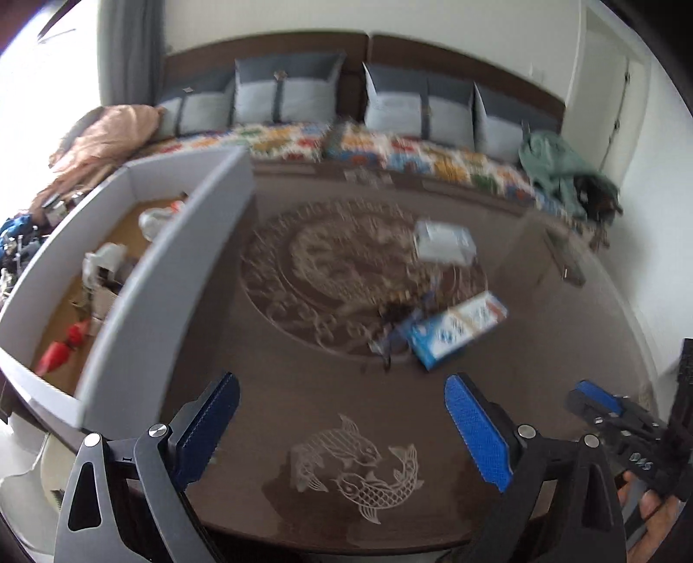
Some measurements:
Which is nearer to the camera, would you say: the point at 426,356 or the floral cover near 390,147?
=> the point at 426,356
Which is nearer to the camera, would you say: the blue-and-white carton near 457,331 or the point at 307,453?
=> the point at 307,453
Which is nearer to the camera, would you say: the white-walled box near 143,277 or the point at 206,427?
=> the point at 206,427
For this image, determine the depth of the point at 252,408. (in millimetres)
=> 229 millimetres
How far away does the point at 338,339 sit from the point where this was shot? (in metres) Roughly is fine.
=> 0.29 metres
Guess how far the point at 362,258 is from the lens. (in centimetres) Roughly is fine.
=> 37 centimetres
